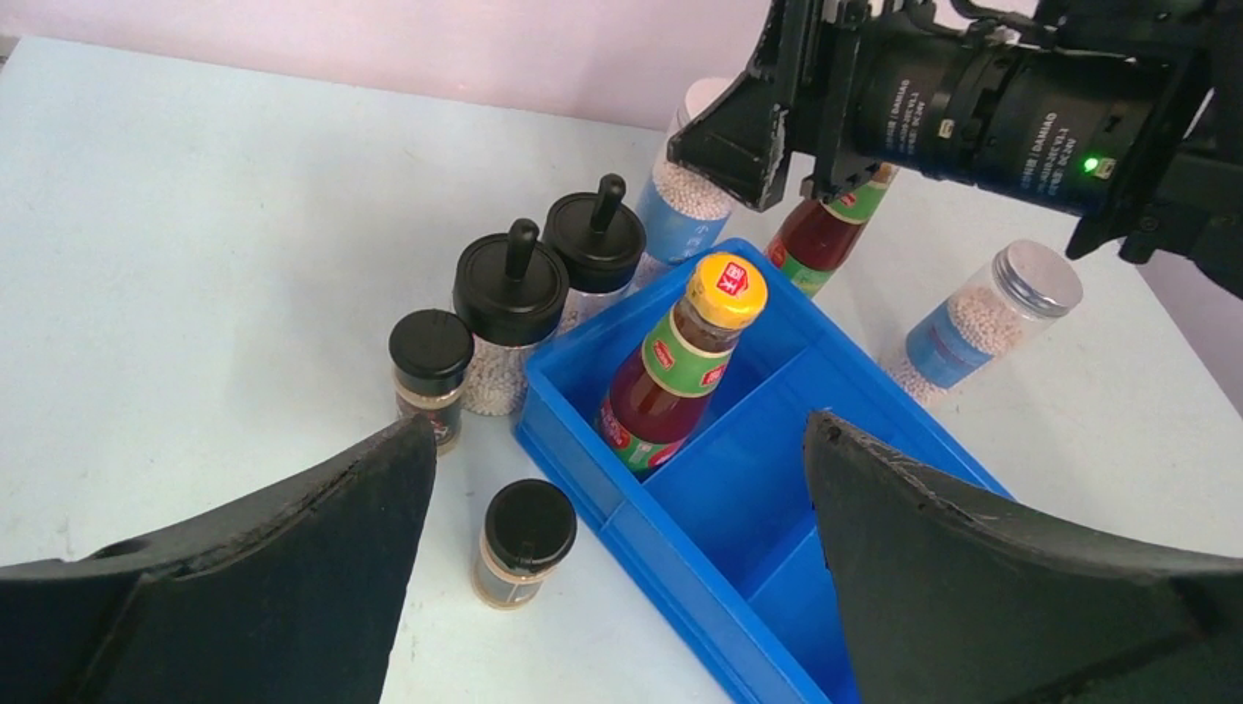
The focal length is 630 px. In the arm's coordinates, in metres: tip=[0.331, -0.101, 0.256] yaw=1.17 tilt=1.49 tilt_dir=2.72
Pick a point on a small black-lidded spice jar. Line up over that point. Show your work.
Small black-lidded spice jar: at (428, 341)
Spot straight below the gripper: (498, 634)
Error right in the picture ≈ -0.059 m
Error up in the picture ≈ 0.113 m
Picture right, in the arm's axes = (cos(yaw), sin(yaw)) = (cos(1.17), sin(1.17)) = (0.390, 0.921)
Picture up, in the arm's axes = (-sin(yaw), cos(yaw)) = (-0.921, 0.390)
Move = error right × picture right + error up × picture up = -0.059 × (0.390, 0.921) + 0.113 × (-0.921, 0.390) = (-0.127, -0.010) m
Goal = tip + move = (0.331, -0.101) + (-0.127, -0.010) = (0.204, -0.111) m
Distance to move = √((-0.127)² + (-0.010)²) = 0.127 m
Lined up before the move (within 0.02 m)? 0.127 ≥ 0.02, so no
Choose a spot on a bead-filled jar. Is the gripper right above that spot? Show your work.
Bead-filled jar: at (510, 282)
Spot straight below the gripper: (498, 634)
Error right in the picture ≈ -0.024 m
Error up in the picture ≈ 0.153 m
Picture right, in the arm's axes = (cos(yaw), sin(yaw)) = (cos(1.17), sin(1.17)) = (0.390, 0.921)
Picture up, in the arm's axes = (-sin(yaw), cos(yaw)) = (-0.921, 0.390)
Move = error right × picture right + error up × picture up = -0.024 × (0.390, 0.921) + 0.153 × (-0.921, 0.390) = (-0.150, 0.038) m
Goal = tip + move = (0.331, -0.101) + (-0.150, 0.038) = (0.181, -0.063) m
Distance to move = √((-0.150)² + 0.038²) = 0.155 m
Lined up (within 0.02 m)? 0.155 ≥ 0.02, so no
